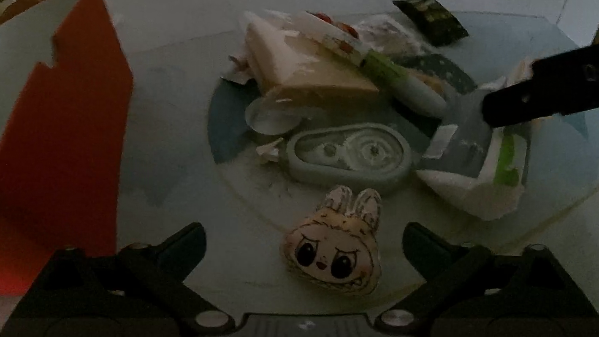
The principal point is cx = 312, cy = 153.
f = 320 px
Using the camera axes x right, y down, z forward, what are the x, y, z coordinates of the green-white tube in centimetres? 7.3, -5.3, 22.7
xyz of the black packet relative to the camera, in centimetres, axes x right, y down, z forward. 13.6, -14.1, 30.2
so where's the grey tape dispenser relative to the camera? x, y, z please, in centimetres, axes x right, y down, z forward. 2.6, 0.4, 19.8
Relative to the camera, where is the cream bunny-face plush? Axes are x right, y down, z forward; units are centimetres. 1.3, 4.5, 13.8
